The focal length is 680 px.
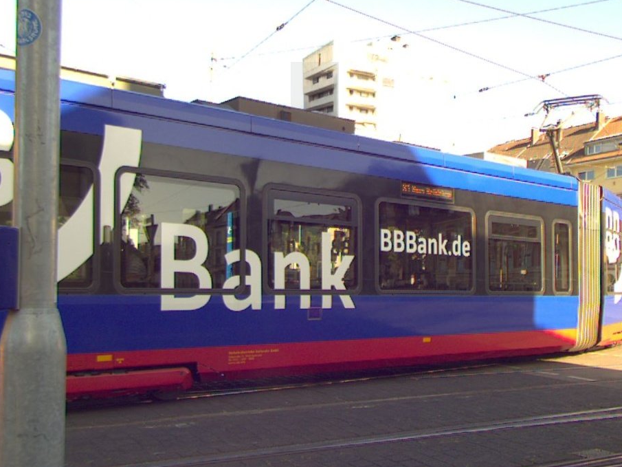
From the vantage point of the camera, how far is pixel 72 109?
22.3 ft

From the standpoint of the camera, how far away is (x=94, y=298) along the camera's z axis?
6.83 metres

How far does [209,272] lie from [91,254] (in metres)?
1.42

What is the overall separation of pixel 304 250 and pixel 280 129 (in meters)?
1.46

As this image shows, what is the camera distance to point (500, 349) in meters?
11.0

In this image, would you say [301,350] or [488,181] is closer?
[301,350]

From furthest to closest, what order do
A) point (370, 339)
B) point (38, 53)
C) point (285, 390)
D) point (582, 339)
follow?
point (582, 339)
point (370, 339)
point (285, 390)
point (38, 53)

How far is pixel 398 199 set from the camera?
9.48 m

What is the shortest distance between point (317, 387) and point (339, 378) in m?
0.72

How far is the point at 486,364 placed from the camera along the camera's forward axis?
11.0 meters

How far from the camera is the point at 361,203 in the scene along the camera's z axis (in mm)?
9195

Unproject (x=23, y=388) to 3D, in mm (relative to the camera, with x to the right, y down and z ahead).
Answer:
(-2785, 1445, 6557)

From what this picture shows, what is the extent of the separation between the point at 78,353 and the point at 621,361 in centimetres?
912

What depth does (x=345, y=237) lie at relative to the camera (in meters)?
8.88

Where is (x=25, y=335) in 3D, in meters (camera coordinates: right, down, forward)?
(-2.70, 0.93, 6.43)

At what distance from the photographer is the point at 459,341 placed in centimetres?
1018

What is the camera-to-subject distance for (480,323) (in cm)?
1051

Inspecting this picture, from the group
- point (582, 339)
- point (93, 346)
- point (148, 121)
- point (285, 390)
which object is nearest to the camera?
point (93, 346)

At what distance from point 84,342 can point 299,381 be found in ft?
9.89

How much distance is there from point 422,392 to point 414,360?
3.27m

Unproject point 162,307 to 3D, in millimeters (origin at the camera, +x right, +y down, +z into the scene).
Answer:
(-1589, 767, 7252)

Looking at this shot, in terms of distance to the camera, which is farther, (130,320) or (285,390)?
(285,390)

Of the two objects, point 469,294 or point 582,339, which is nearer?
point 469,294
